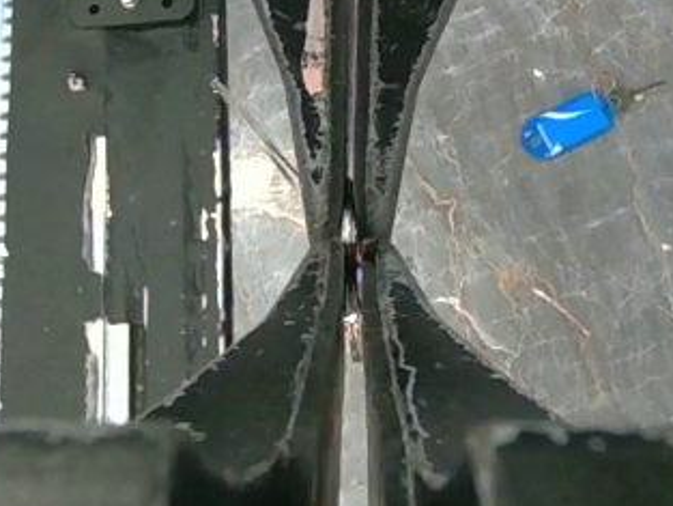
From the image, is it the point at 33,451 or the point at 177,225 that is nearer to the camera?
the point at 33,451

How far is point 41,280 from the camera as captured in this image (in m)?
0.476

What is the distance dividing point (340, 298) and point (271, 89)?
1.218ft

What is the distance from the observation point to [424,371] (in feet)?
0.303

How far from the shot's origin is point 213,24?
484 millimetres

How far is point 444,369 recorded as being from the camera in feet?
0.305

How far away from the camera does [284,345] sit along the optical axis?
0.100 metres

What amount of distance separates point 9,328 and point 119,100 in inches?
5.01

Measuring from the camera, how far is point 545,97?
459 millimetres

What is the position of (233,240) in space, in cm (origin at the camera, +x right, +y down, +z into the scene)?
(-5.1, -0.7, 47.0)

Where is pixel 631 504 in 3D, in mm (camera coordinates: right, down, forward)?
(10, 8, 32)

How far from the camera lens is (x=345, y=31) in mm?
123

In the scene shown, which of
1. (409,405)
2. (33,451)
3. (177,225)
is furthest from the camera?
(177,225)

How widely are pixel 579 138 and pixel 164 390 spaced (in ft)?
0.777

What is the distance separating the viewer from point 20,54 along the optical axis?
493 millimetres

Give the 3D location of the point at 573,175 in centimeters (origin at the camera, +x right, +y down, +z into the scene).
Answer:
(11.7, -3.9, 45.3)

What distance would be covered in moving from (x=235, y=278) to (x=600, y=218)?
0.182 metres

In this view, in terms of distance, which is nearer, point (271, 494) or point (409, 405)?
point (271, 494)

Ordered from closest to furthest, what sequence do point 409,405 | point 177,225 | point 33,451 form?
point 33,451 → point 409,405 → point 177,225

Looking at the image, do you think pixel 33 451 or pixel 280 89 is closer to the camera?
pixel 33 451

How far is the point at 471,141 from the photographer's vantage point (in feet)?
1.513

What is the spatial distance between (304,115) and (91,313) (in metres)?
0.360

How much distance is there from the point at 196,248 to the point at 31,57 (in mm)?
140
